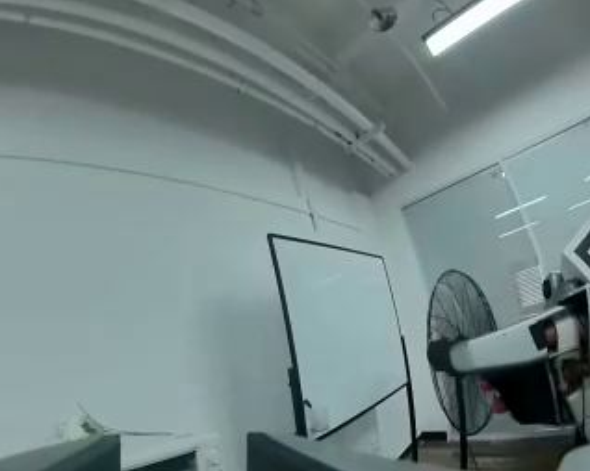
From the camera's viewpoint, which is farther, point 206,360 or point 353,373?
point 353,373

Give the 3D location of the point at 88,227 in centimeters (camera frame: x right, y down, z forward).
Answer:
(-78.2, -6.8, 89.5)

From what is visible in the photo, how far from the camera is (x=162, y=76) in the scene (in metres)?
1.72

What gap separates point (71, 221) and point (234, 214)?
87.9 centimetres

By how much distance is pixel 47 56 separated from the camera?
1115mm

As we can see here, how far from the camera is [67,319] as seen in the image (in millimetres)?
691

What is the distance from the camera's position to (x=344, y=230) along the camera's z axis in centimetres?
254.3

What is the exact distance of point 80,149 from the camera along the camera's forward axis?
3.341ft

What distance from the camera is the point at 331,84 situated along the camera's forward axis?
9.178 feet

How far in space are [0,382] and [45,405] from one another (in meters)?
0.17

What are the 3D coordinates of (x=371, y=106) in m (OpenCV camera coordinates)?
(0.887, -1.397, 3.224)

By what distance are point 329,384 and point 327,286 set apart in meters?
0.46

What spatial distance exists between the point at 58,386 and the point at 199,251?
0.85 meters

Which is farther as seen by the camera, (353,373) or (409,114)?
(409,114)

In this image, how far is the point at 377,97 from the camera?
131.26 inches

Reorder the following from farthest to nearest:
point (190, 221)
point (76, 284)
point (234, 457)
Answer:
point (190, 221) > point (234, 457) > point (76, 284)

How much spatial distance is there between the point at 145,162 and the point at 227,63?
71.9cm

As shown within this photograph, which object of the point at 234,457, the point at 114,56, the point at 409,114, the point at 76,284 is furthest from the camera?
the point at 409,114

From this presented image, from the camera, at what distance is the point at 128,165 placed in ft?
3.87

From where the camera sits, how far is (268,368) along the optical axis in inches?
50.80

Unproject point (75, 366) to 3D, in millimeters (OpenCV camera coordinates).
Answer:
(-694, 419, 645)

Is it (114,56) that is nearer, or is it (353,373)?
(353,373)

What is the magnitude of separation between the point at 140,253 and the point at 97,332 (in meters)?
0.39
